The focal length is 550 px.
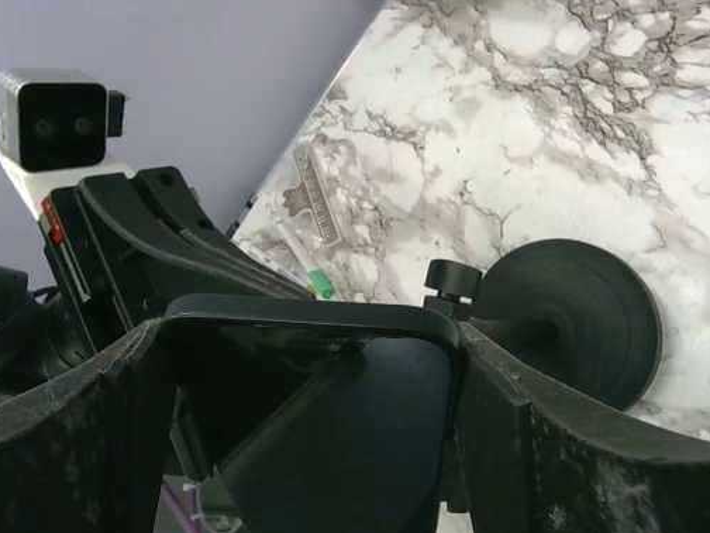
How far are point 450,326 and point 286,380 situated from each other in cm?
4.1

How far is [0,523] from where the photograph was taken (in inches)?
2.59

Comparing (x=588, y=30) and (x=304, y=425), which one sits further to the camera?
(x=588, y=30)

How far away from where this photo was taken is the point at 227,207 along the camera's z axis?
70.0cm

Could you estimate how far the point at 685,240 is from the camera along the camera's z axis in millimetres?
320

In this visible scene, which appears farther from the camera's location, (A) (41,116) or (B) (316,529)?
(A) (41,116)

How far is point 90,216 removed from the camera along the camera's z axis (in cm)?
22.6

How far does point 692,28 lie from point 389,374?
0.358 meters

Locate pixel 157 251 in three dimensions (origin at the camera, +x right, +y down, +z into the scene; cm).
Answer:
(-7.9, -0.6, 21.7)

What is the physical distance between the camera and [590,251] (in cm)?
34.3

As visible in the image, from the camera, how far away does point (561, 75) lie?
41.3 cm

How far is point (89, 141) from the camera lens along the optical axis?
256mm

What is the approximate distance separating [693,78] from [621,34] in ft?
0.223

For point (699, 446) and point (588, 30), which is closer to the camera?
point (699, 446)

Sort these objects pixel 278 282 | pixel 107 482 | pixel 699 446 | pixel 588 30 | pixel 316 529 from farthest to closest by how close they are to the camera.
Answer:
pixel 588 30 → pixel 278 282 → pixel 316 529 → pixel 107 482 → pixel 699 446

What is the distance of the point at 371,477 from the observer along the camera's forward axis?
0.455 feet

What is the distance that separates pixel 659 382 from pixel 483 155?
0.692ft

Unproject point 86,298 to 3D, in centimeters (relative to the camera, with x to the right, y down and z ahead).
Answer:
(-11.1, 1.3, 22.4)

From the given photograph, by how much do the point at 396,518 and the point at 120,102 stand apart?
23.0cm

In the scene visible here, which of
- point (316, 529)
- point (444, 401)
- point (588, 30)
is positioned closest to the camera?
point (444, 401)

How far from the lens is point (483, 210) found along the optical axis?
42.1cm

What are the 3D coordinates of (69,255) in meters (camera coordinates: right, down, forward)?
(-0.120, -0.004, 0.227)

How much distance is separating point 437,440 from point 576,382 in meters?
0.222
